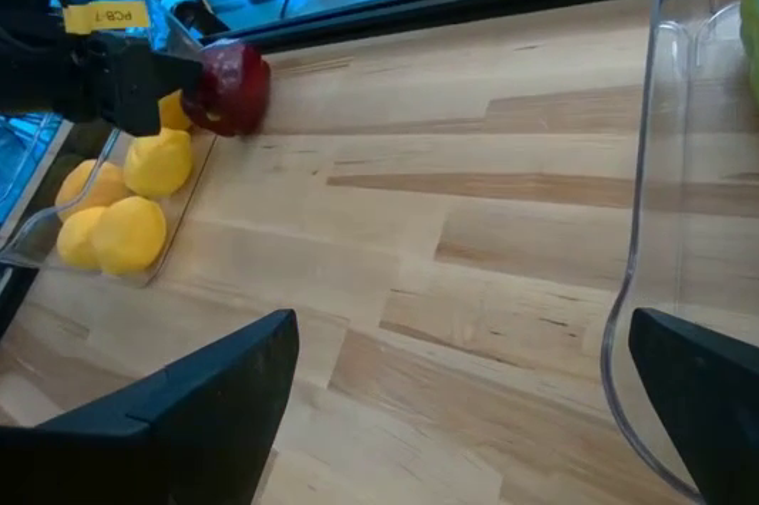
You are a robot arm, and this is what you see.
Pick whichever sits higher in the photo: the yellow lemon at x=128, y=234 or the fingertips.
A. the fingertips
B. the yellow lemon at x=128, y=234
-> B
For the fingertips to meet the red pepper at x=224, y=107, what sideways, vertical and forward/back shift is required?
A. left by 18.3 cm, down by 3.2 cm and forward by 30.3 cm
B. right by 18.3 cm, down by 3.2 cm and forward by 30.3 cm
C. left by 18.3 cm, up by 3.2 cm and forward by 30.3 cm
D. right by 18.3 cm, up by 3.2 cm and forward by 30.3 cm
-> C
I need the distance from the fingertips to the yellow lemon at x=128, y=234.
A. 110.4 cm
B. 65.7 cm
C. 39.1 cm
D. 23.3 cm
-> C
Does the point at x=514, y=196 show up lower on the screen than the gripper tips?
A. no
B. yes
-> A
